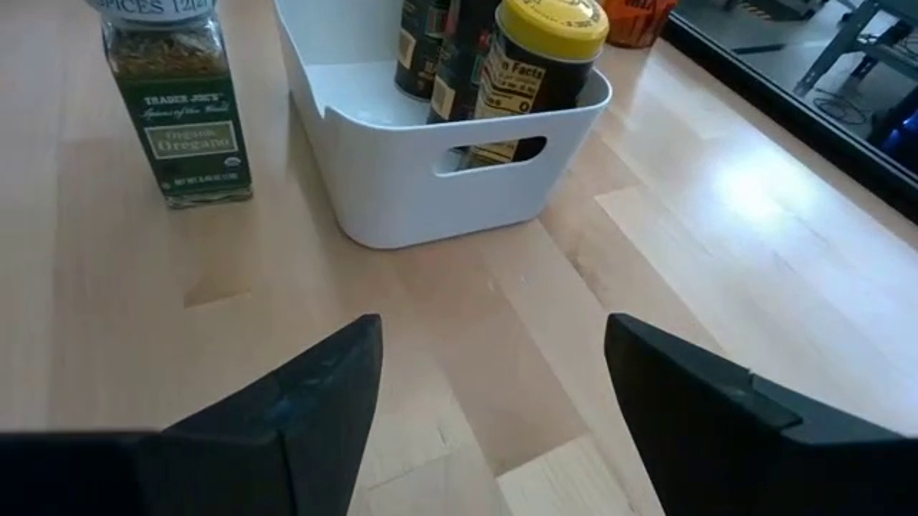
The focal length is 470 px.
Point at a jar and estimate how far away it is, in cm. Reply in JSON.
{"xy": [174, 106], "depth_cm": 19.2}
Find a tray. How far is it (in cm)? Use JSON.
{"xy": [432, 172], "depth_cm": 19.7}
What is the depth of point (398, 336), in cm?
21.2
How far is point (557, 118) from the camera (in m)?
0.20
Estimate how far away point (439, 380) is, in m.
0.20
